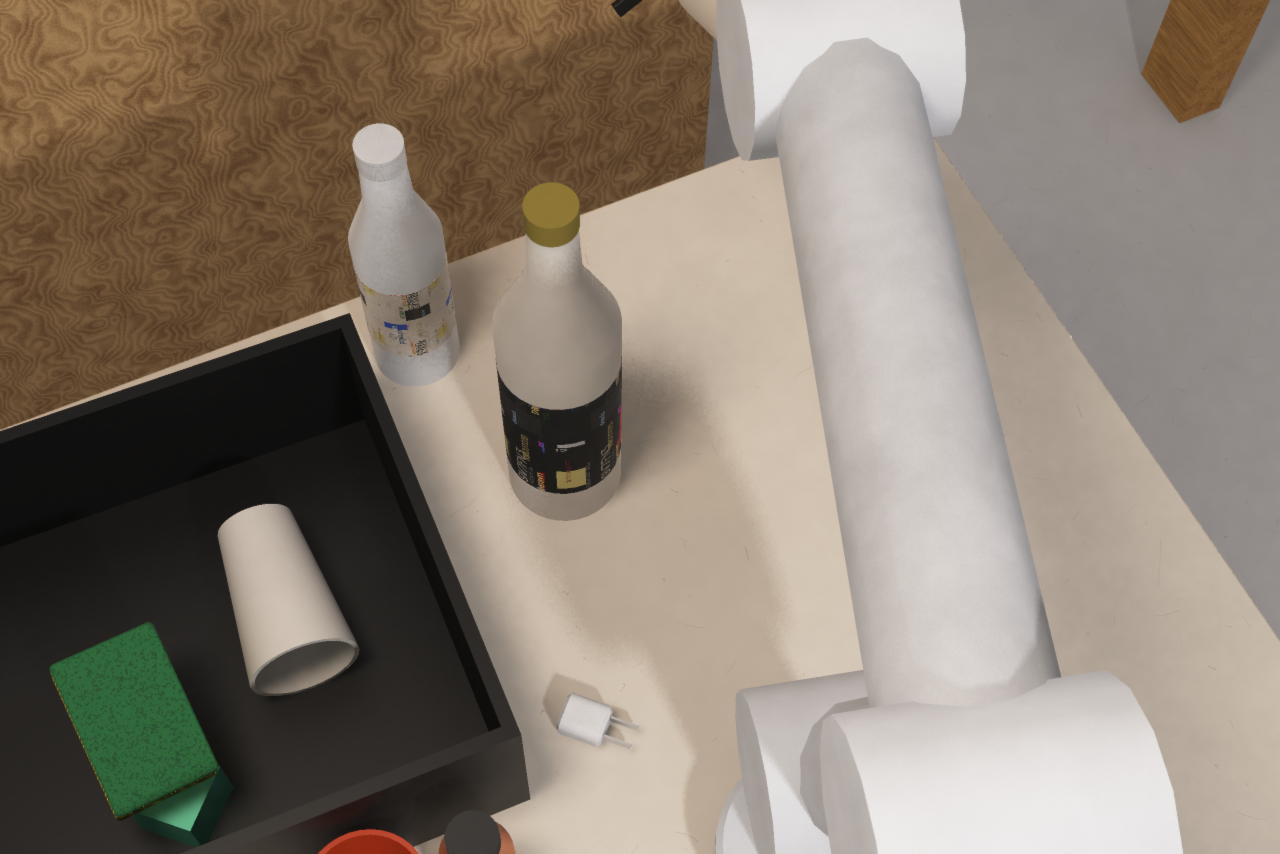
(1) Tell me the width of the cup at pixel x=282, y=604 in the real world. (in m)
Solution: The cup at pixel x=282, y=604 is approximately 0.058 metres in width.
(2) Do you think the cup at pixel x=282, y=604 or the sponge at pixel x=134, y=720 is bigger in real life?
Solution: When sizing up the cup at pixel x=282, y=604 and the sponge at pixel x=134, y=720, the larger one is the cup.
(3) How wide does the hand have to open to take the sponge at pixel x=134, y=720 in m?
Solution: The sponge at pixel x=134, y=720 has a width of 0.062 metres.
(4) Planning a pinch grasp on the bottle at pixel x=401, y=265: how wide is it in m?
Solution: The bottle at pixel x=401, y=265 measures 0.057 metres across.
